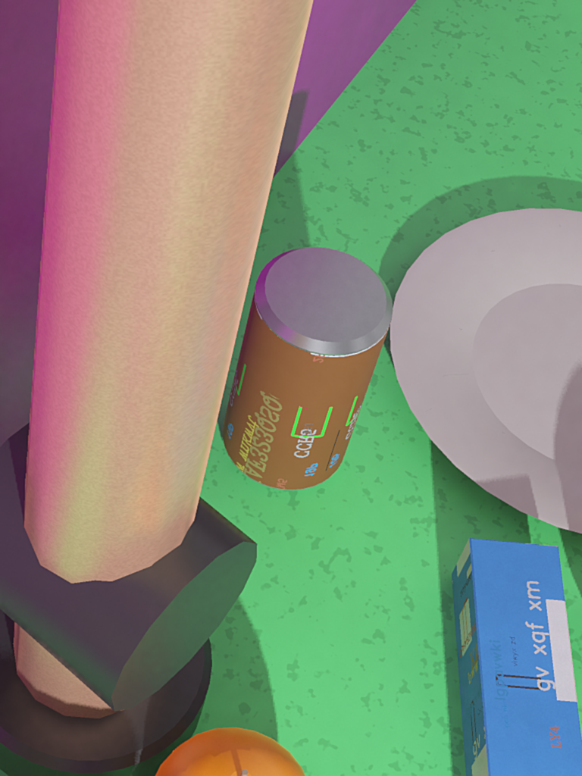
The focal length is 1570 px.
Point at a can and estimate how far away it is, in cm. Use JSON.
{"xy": [305, 366], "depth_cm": 72.8}
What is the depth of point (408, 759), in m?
0.73
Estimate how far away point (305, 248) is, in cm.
75.1
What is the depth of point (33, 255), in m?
0.65
